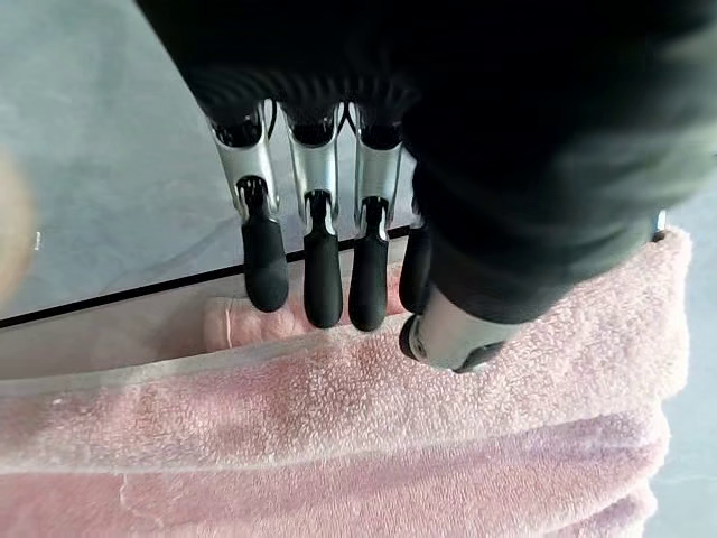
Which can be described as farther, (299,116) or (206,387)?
(206,387)

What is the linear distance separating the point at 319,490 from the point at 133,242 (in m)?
0.196

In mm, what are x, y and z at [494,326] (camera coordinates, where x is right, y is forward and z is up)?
(35, 94, -10)

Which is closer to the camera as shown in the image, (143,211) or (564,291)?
(564,291)

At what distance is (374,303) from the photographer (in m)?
0.149

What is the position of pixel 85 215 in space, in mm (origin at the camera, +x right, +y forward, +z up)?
(-174, 216, 46)

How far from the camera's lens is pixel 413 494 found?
8.47 inches

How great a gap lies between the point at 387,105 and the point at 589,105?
57 mm

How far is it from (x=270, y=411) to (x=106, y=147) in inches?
7.09

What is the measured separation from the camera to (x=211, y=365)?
19.9 centimetres

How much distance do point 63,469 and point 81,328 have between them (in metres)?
0.088

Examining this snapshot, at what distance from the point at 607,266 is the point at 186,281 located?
23.7 centimetres

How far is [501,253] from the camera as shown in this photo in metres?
0.065

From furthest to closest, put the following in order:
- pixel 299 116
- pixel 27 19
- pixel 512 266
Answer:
pixel 27 19 → pixel 299 116 → pixel 512 266

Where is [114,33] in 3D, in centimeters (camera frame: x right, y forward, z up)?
(-13.3, 18.3, 13.6)

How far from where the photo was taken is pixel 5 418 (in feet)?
0.664

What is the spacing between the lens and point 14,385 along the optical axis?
0.213 m

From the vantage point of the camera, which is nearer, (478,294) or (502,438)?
(478,294)

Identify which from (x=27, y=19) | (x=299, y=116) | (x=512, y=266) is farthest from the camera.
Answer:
(x=27, y=19)

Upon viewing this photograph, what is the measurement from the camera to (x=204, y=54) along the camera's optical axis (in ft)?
0.223

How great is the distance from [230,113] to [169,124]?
0.435ft

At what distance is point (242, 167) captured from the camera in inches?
4.84

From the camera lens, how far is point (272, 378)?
0.194 meters
